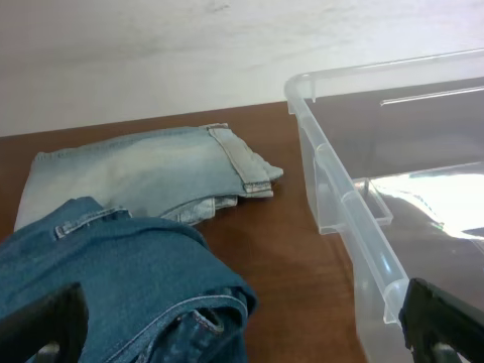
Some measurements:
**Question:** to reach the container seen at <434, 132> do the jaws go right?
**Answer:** yes

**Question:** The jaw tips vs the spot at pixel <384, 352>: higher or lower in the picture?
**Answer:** higher

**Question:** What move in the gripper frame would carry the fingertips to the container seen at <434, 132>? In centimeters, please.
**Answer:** right 20.1 centimeters; down 3.5 centimeters; forward 27.2 centimeters

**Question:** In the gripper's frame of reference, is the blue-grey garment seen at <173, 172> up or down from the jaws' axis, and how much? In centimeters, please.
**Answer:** down 8.8 centimeters

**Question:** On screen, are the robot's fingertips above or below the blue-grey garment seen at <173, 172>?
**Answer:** below

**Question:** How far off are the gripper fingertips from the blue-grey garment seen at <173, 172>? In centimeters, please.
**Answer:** 30.8 centimeters

